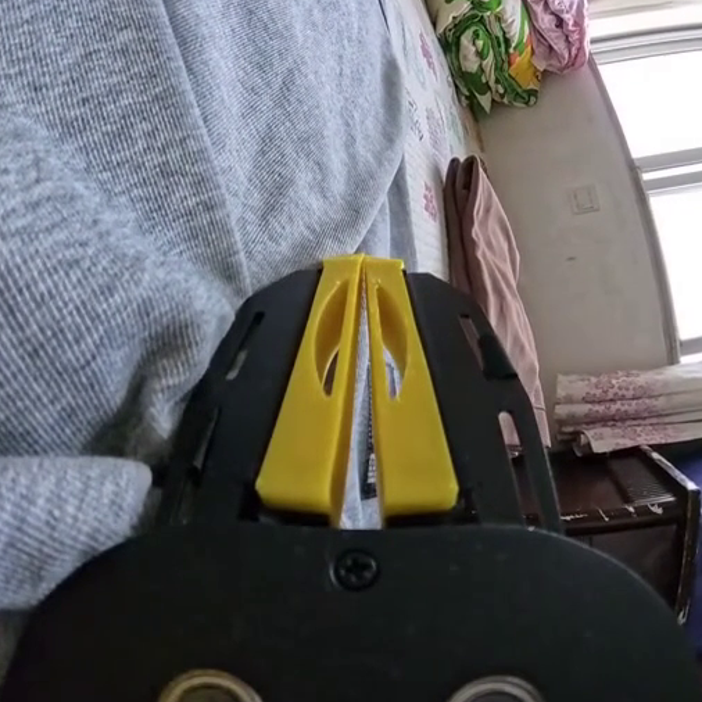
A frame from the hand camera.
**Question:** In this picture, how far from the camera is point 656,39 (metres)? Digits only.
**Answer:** 1.112

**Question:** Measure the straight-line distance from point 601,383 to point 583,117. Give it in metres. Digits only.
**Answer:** 1.037

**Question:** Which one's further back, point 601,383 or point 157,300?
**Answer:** point 601,383

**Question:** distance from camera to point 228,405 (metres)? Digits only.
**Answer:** 0.078

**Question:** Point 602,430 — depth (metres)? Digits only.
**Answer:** 0.985

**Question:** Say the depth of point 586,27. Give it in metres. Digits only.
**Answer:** 0.904

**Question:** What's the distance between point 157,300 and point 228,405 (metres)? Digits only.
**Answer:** 0.032

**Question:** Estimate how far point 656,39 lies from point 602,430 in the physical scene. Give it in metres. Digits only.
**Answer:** 1.842

